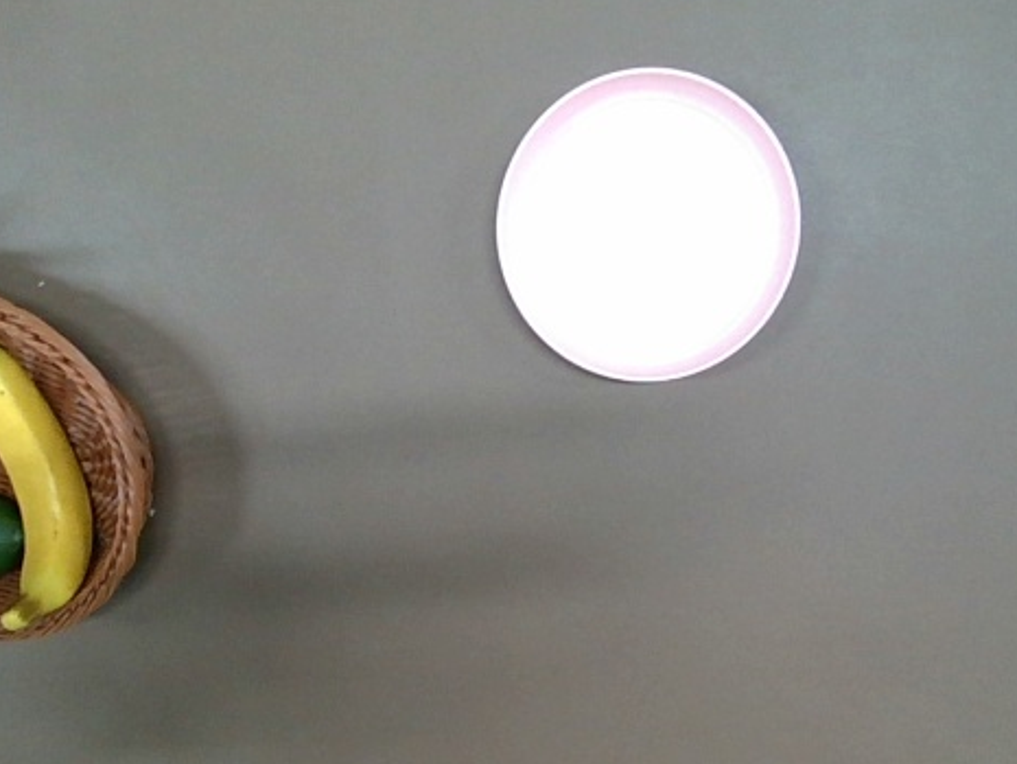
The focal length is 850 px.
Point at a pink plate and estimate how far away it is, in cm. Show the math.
Location: (648, 220)
Edges: (648, 68), (648, 379)
Size in pixels = 379 - 68 = 311 px
Physical size ~ 19.7 cm
Distance from the camera = focal length * physical size / size in pixels = 850 * 19.7 / 311 = 53.8 cm
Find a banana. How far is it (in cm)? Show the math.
Location: (27, 434)
Edges: (10, 355), (53, 610)
Size in pixels = sqrt((53 - 10)**2 + (610 - 355)**2) = 259 px
Physical size ~ 17.5 cm
Distance from the camera = focal length * physical size / size in pixels = 850 * 17.5 / 259 = 57.4 cm
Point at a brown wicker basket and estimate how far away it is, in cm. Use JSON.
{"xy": [103, 427], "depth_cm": 55.3}
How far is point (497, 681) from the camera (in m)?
0.657
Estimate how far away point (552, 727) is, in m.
0.664
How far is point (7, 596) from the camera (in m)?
0.613
